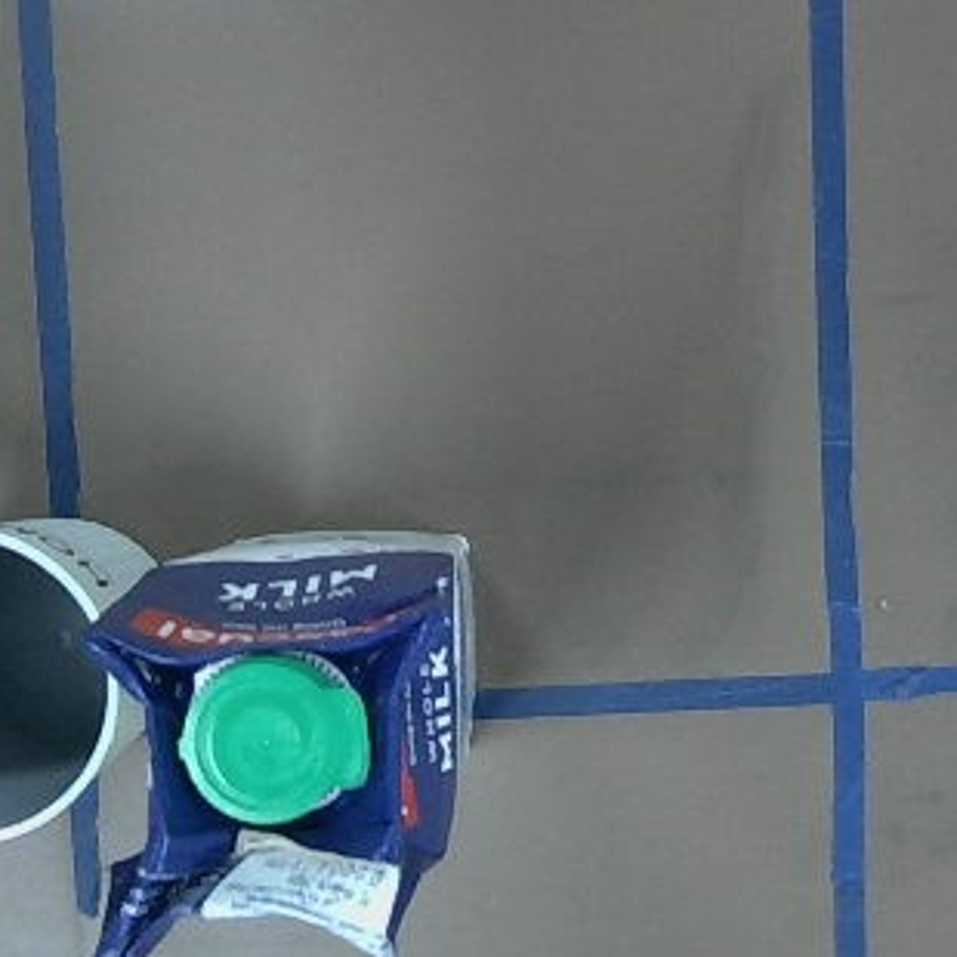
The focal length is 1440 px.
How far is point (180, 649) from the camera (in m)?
0.269
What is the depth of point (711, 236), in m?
0.442
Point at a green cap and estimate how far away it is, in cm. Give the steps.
Location: (273, 739)
Edge pixels: (180, 740), (368, 740)
Size in pixels = 368 - 180 = 188 px
Physical size ~ 3.4 cm
Depth = focal length * physical size / size in pixels = 1440 * 3.4 / 188 = 26.0 cm
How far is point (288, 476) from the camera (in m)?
0.454
